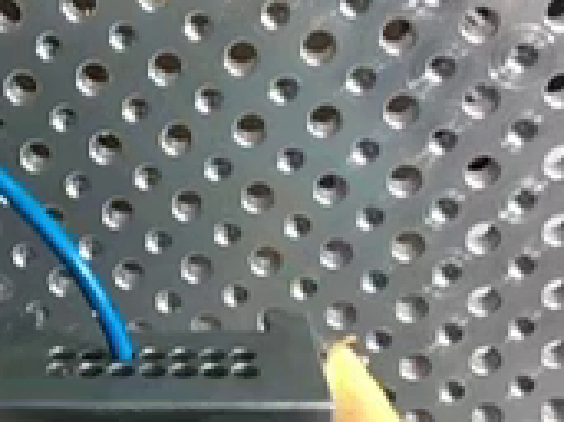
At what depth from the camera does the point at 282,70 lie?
0.27 m

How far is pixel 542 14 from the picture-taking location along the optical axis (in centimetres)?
26.4

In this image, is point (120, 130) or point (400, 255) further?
point (400, 255)

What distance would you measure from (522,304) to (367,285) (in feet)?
0.14

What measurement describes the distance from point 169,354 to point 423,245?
0.563ft

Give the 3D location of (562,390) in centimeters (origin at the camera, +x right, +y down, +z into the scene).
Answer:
(8.3, 5.4, 31.1)

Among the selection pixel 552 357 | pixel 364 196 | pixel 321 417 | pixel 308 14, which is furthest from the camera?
pixel 552 357

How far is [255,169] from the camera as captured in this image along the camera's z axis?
0.909 ft

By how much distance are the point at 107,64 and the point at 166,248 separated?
0.187 ft

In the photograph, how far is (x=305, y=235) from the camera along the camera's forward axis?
0.29m

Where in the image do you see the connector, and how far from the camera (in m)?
(153, 397), 0.119 m

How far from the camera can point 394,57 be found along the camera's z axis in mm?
266

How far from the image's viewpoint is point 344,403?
0.13 metres

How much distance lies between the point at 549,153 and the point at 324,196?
0.06 m

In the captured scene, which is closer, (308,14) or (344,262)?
(308,14)

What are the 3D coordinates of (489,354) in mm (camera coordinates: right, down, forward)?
(61, 43, 309)

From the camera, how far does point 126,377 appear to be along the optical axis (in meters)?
0.12

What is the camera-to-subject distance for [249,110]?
0.27 m
